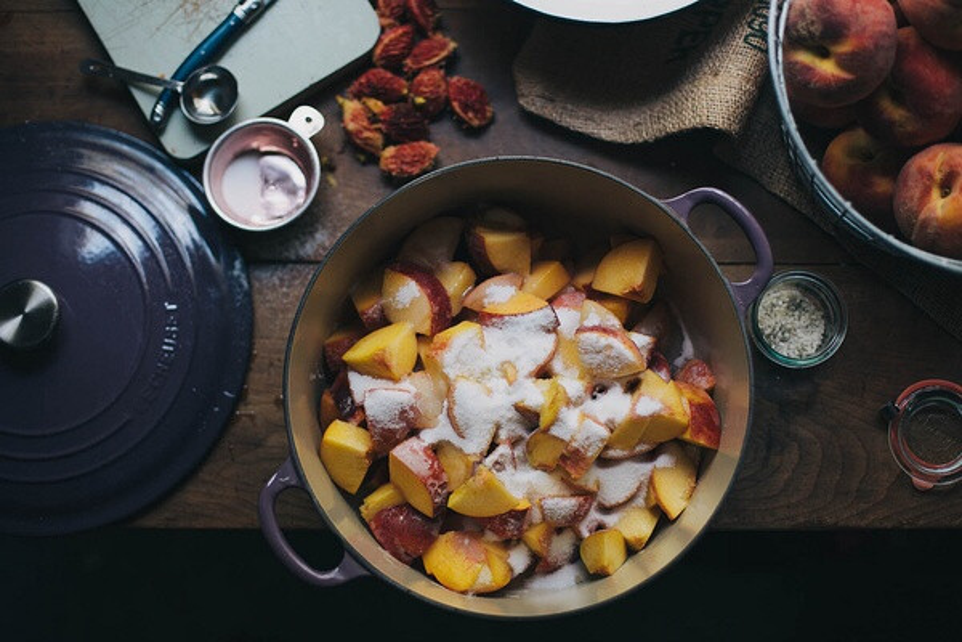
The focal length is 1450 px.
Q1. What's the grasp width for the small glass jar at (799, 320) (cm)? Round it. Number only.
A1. 6

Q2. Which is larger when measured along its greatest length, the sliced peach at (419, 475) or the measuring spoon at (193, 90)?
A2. measuring spoon

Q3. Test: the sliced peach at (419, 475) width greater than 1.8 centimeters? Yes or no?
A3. Yes

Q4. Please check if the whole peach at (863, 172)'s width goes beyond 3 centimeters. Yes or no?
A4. Yes

